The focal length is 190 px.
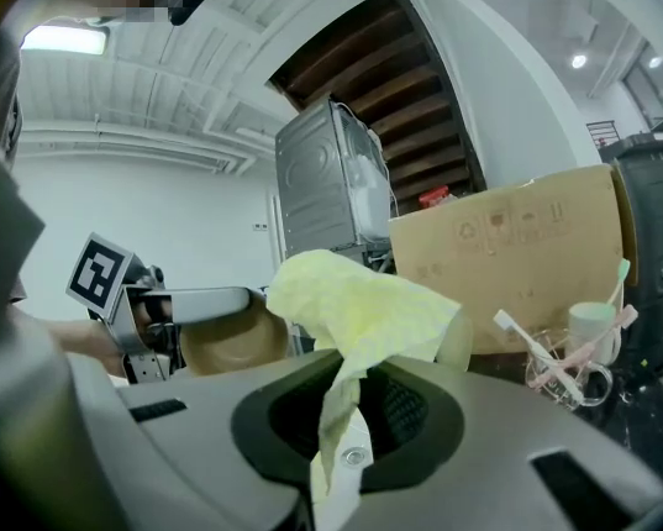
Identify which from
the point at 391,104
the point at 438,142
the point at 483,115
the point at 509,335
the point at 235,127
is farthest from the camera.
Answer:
the point at 235,127

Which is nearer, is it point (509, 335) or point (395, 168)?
point (509, 335)

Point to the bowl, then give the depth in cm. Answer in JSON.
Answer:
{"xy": [227, 343], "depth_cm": 19.7}

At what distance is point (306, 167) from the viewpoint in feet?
2.929

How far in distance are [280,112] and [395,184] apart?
1.471 meters

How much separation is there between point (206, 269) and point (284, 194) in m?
1.551

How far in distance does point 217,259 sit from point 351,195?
1.943 m

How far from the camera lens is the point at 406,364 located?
0.079m

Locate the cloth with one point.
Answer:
[352, 314]

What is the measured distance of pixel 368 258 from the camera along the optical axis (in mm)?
768

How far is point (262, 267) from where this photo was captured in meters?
2.479

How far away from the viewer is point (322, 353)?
3.77 inches

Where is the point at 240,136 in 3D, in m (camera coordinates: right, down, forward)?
(-1.048, -1.409, 1.713)

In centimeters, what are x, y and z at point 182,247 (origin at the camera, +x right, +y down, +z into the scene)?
(-164.9, -17.4, 177.6)

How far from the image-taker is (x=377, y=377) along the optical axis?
0.271ft

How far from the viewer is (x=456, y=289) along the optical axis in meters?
0.332

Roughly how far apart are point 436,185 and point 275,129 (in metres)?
1.973

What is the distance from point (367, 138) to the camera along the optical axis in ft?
3.214

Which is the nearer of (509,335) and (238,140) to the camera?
(509,335)
